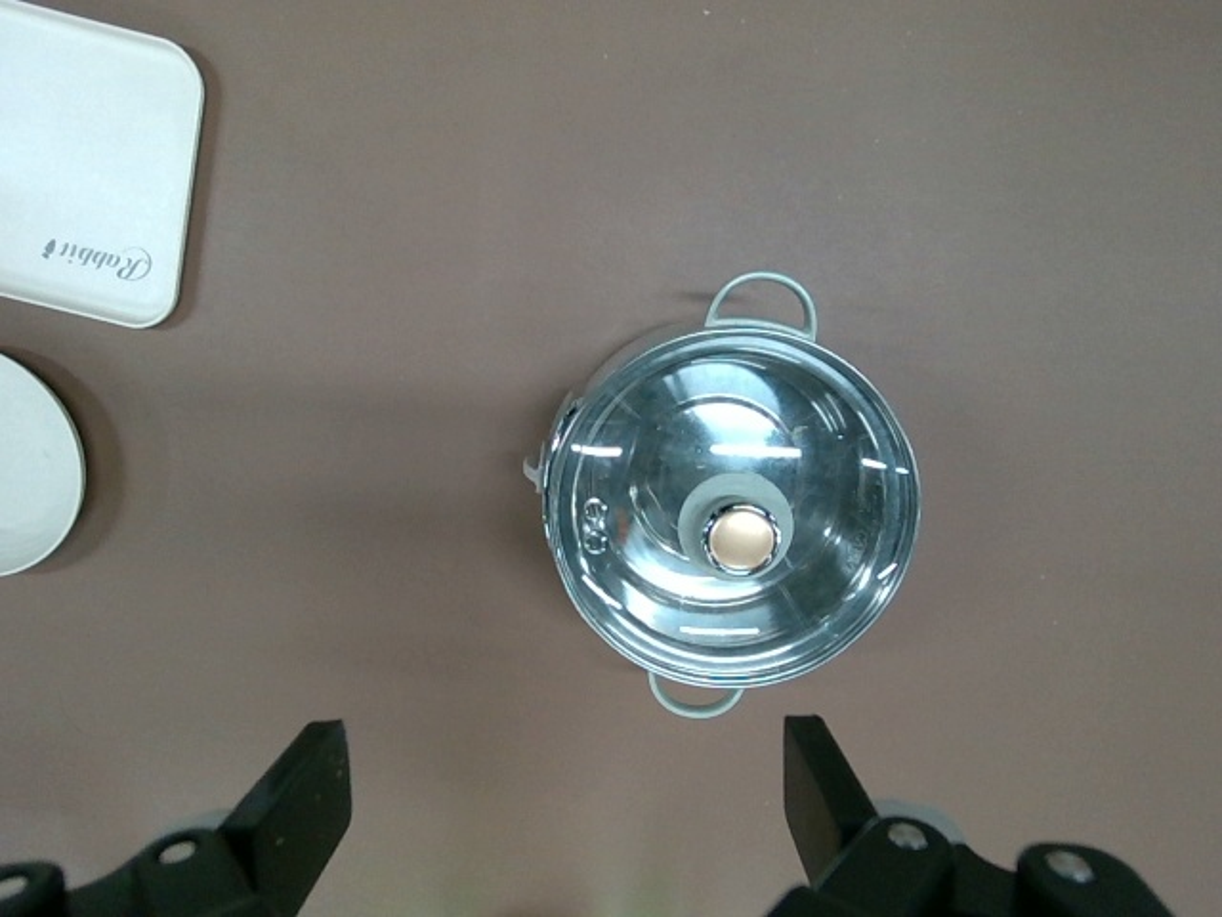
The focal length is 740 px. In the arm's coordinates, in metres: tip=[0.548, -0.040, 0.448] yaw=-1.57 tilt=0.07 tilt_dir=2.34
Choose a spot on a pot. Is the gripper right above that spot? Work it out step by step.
Pot: at (728, 486)
Spot straight below the gripper: (623, 455)
Error right in the image ~ 0.066 m
Error up in the image ~ -0.003 m
Image right, in the arm's axes = (cos(yaw), sin(yaw)) = (cos(-1.57), sin(-1.57)) = (0.001, -1.000)
Image up, in the arm's axes = (-sin(yaw), cos(yaw)) = (1.000, 0.001)
Move = error right * image right + error up * image up = 0.066 * (0.001, -1.000) + (-0.003) * (1.000, 0.001) = (-0.003, -0.066) m
Target = tip + move = (0.548, -0.040) + (-0.003, -0.066) = (0.545, -0.106) m
Distance to move = sqrt((-0.003)**2 + (-0.066)**2) = 0.066 m
Lined up (within 0.02 m)? 0.066 >= 0.02, so no
